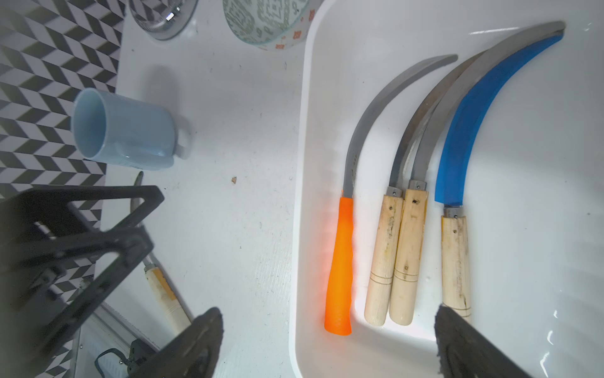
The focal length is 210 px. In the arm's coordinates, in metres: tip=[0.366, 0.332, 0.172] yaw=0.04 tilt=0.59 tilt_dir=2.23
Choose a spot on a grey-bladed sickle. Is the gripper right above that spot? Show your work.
Grey-bladed sickle: pixel (426, 66)
Going straight down, the gripper lands at: (366, 245)
Gap right in the picture ~ 0.059 m
Gap up in the picture ~ 0.174 m
Picture right, in the arm's axes = (cos(yaw), sin(yaw)) = (cos(0.04), sin(0.04)) = (0.999, 0.040)
Picture up, in the arm's axes = (-sin(yaw), cos(yaw)) = (-0.040, 0.999)
Move = gap right * picture right + gap up * picture up = 0.059 * (0.999, 0.040) + 0.174 * (-0.040, 0.999) = (0.052, 0.176) m
Target = tip + move = (0.366, 0.332) + (0.052, 0.176) = (0.418, 0.508) m
Distance to move = sqrt(0.052**2 + 0.176**2) = 0.184 m
Lined up (within 0.02 m)? 0.184 >= 0.02, so no
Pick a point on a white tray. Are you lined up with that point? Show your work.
White tray: pixel (533, 201)
Going straight down, the gripper lands at: (366, 245)
Gap right in the picture ~ 0.143 m
Gap up in the picture ~ 0.049 m
Picture right, in the arm's axes = (cos(yaw), sin(yaw)) = (cos(0.04), sin(0.04)) = (0.999, 0.040)
Picture up, in the arm's axes = (-sin(yaw), cos(yaw)) = (-0.040, 0.999)
Move = gap right * picture right + gap up * picture up = 0.143 * (0.999, 0.040) + 0.049 * (-0.040, 0.999) = (0.141, 0.055) m
Target = tip + move = (0.366, 0.332) + (0.141, 0.055) = (0.507, 0.387) m
Distance to move = sqrt(0.141**2 + 0.055**2) = 0.151 m
Lined up (within 0.02 m)? 0.151 >= 0.02, so no
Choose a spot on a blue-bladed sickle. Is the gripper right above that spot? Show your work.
Blue-bladed sickle: pixel (468, 117)
Going straight down, the gripper lands at: (366, 245)
Gap right in the picture ~ 0.092 m
Gap up in the picture ~ 0.119 m
Picture right, in the arm's axes = (cos(yaw), sin(yaw)) = (cos(0.04), sin(0.04)) = (0.999, 0.040)
Picture up, in the arm's axes = (-sin(yaw), cos(yaw)) = (-0.040, 0.999)
Move = gap right * picture right + gap up * picture up = 0.092 * (0.999, 0.040) + 0.119 * (-0.040, 0.999) = (0.087, 0.123) m
Target = tip + move = (0.366, 0.332) + (0.087, 0.123) = (0.453, 0.455) m
Distance to move = sqrt(0.087**2 + 0.123**2) = 0.151 m
Lined up (within 0.02 m)? 0.151 >= 0.02, so no
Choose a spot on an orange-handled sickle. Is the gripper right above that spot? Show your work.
Orange-handled sickle: pixel (340, 274)
Going straight down, the gripper lands at: (366, 245)
Gap right in the picture ~ -0.027 m
Gap up in the picture ~ -0.032 m
Picture right, in the arm's axes = (cos(yaw), sin(yaw)) = (cos(0.04), sin(0.04)) = (0.999, 0.040)
Picture up, in the arm's axes = (-sin(yaw), cos(yaw)) = (-0.040, 0.999)
Move = gap right * picture right + gap up * picture up = -0.027 * (0.999, 0.040) + (-0.032) * (-0.040, 0.999) = (-0.026, -0.033) m
Target = tip + move = (0.366, 0.332) + (-0.026, -0.033) = (0.340, 0.299) m
Distance to move = sqrt((-0.026)**2 + (-0.033)**2) = 0.042 m
Lined up (within 0.02 m)? 0.042 >= 0.02, so no
